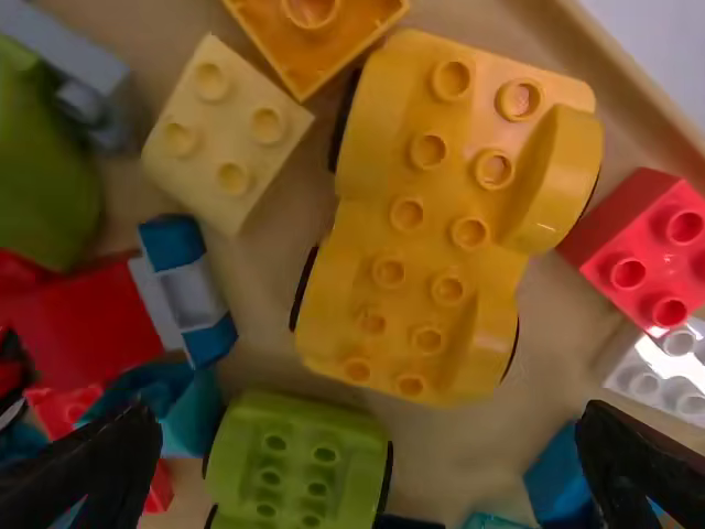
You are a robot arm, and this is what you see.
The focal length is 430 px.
Along the viewing direction, how far away is the orange-yellow brick at (321, 38)? Roughly is fine.

Approximately 10cm.

What distance is pixel (422, 169) from the camera at? Roughly is fine.

10cm or so.

Which object, the pale yellow brick at (226, 132) or pixel (541, 265), has more distance to the camera?

Pixel (541, 265) is the more distant one.

What is the Euclidean distance between the red brick at (650, 248) and the orange-yellow brick at (321, 38)? Roughly is fine.

About 9cm apart.

quick q: pixel (432, 193) under 24cm from the cam? True or false?

True

